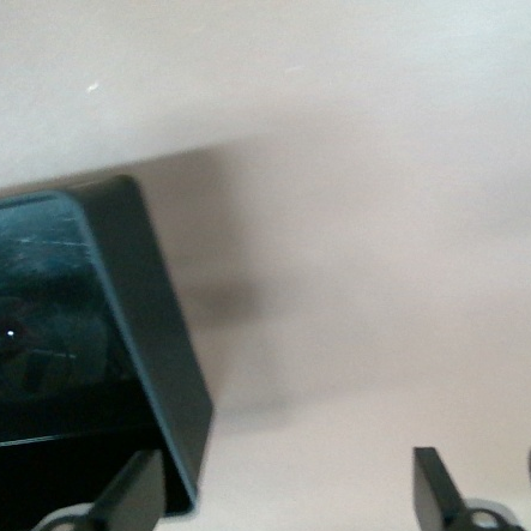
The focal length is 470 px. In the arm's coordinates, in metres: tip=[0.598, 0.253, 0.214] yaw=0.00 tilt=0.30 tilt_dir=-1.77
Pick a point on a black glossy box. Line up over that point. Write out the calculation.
Black glossy box: pixel (66, 370)
Spot straight below the gripper: (317, 259)
Gap right in the image ≈ -0.197 m
Gap up in the image ≈ -0.082 m
Image right, in the arm's axes = (cos(yaw), sin(yaw)) = (cos(0.00), sin(0.00)) = (1.000, 0.000)
Image up, in the arm's axes = (-sin(yaw), cos(yaw)) = (0.000, 1.000)
Move = gap right · image right + gap up · image up = -0.197 · (1.000, 0.000) + (-0.082) · (0.000, 1.000) = (-0.197, -0.082) m
New position = tip + move = (0.598, 0.253) + (-0.197, -0.082) = (0.401, 0.171) m
Distance to move = √((-0.197)² + (-0.082)²) = 0.213 m
Already lined up (within 0.02 m)? 0.213 ≥ 0.02, so no
